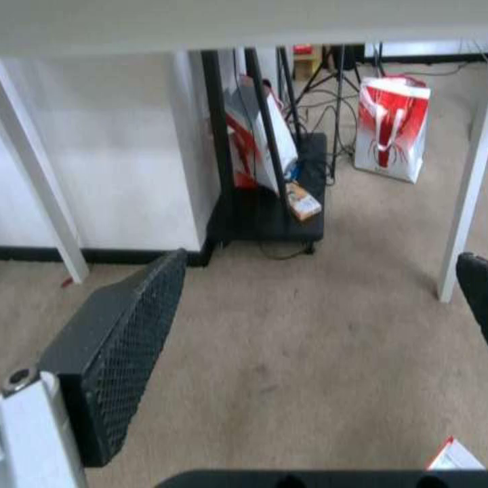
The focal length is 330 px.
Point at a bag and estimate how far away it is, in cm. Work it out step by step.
Pixel: (393, 102)
Edge pixels: (358, 124), (426, 131)
Span in pixels = sqrt((426 - 358)^2 + (131 - 124)^2) = 68 px
True span: about 28.5 cm
Distance from the camera = focal length * true span / span in pixels = 330 * 28.5 / 68 = 138.3 cm
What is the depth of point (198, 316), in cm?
99.6
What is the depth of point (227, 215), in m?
1.171
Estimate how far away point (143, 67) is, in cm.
85.3
